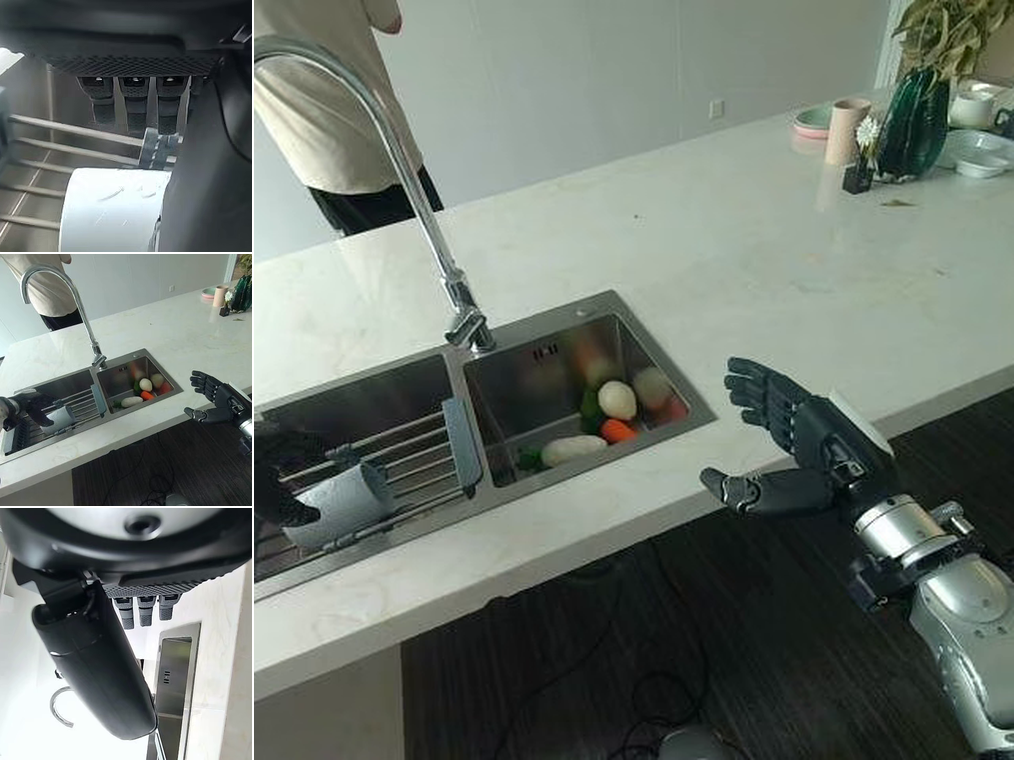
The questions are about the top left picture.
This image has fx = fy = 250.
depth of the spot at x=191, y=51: 2.3 inches.
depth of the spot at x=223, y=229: 2.4 inches.
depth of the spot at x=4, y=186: 9.3 inches.
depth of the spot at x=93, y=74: 3.5 inches.
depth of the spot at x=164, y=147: 8.7 inches.
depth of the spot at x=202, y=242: 2.6 inches.
